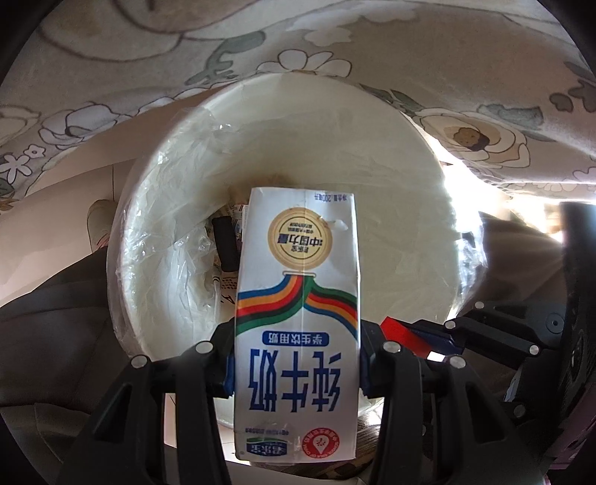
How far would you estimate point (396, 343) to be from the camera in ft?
0.258

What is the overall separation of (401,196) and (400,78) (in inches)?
4.83

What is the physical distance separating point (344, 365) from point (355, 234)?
54 millimetres

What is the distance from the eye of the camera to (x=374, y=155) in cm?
16.8

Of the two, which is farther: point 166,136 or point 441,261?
point 441,261

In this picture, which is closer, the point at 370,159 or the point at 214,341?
the point at 214,341

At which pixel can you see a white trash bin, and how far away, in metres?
(428, 157), 0.139 metres

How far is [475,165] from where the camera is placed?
0.141 meters

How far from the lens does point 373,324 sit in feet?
0.310

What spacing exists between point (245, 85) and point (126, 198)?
78 mm

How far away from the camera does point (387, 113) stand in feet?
0.398

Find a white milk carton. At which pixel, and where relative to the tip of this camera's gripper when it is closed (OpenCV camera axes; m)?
[298, 299], offset (-0.001, -0.015, -0.045)

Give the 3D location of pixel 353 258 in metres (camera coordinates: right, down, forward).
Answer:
(0.022, 0.004, 0.093)

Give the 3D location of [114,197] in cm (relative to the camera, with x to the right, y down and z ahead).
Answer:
(-32.4, -8.9, 29.1)

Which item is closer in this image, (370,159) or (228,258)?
(370,159)

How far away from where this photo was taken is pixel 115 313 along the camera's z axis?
0.277 ft

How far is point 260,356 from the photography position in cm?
7.6

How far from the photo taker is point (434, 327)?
122 millimetres

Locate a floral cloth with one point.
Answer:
(298, 45)

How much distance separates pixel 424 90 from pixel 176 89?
0.110 m
